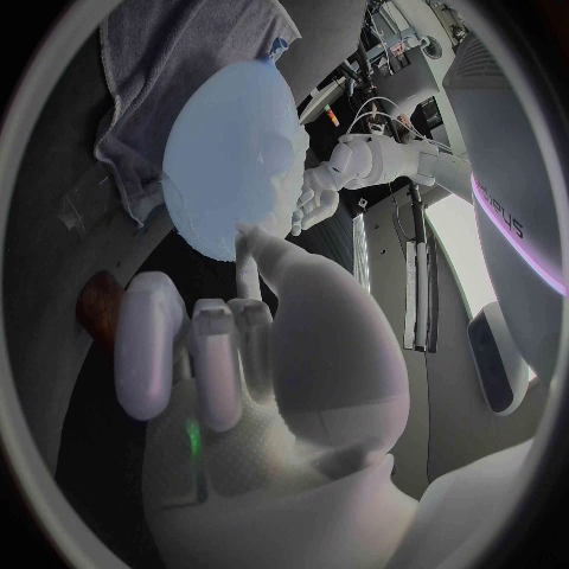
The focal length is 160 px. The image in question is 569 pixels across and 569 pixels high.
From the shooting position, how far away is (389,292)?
63.22 inches

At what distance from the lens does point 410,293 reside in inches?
19.85

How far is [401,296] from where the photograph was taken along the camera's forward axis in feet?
4.810

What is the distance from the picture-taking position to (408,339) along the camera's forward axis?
47.3 cm

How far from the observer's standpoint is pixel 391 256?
178.2cm

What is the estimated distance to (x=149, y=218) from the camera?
21.7 centimetres

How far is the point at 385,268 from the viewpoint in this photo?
1.776 m

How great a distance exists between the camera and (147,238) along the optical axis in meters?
0.246

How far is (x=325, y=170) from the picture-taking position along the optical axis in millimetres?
316
